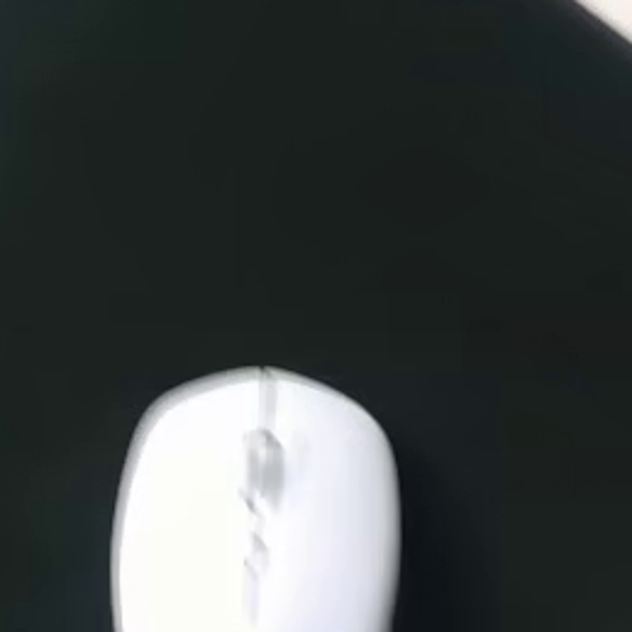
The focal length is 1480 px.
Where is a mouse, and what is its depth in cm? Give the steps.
Location: (254, 542)
Edges: (113, 602), (394, 602)
Size in pixels = 394 - 113 = 281 px
Real size ≈ 6.2 cm
Depth = focal length * real size / size in pixels = 1480 * 6.2 / 281 = 32.7 cm
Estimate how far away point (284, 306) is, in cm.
35.7
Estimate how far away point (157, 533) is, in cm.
31.8
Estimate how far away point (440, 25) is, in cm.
35.9
